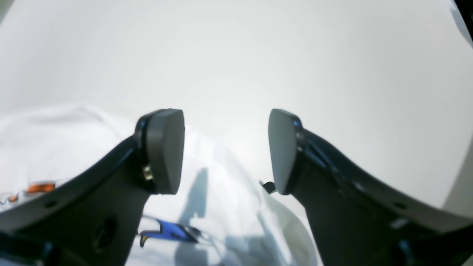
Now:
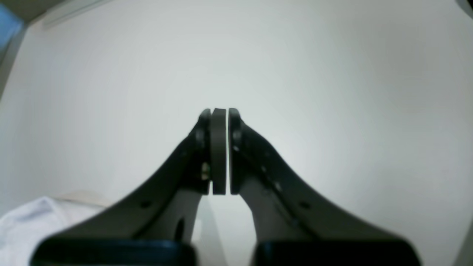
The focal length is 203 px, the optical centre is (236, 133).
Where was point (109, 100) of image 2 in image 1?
[152, 22]
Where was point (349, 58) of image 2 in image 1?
[384, 44]
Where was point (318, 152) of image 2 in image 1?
[353, 108]
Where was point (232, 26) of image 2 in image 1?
out of view
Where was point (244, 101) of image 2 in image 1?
[295, 56]
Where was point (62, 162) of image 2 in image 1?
[91, 71]
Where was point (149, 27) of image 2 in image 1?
out of view
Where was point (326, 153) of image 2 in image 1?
[359, 110]
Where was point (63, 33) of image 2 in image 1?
out of view
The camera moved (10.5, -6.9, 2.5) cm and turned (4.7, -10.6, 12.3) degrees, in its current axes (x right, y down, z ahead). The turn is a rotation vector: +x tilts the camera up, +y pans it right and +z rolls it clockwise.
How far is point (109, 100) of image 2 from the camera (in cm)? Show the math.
Match in image 1: (152, 22)
Lens distortion: small
Without the rotation = (152, 22) rotated by (-4.7, 10.6, -12.3) degrees = (178, 63)
Shift in x = 178 - 109 = 69 px
Pixels from centre = 178 - 236 = -58 px
Depth = (focal length * move right - pixels from centre * move ahead) / shift = (203 * 10.5 - (-58) * 2.5) / 69 = (2131.5 - (-145)) / 69 = 2276.5 / 69 = 33.0 cm
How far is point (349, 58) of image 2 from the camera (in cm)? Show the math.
Match in image 1: (384, 44)
Lens distortion: small
Without the rotation = (384, 44) rotated by (-4.7, 10.6, -12.3) degrees = (417, 14)
Shift in x = 417 - 349 = 68 px
Pixels from centre = 417 - 236 = 181 px
Depth = (focal length * move right - pixels from centre * move ahead) / shift = (203 * 10.5 - 181 * 2.5) / 68 = (2131.5 - 452.5) / 68 = 1679 / 68 = 24.7 cm
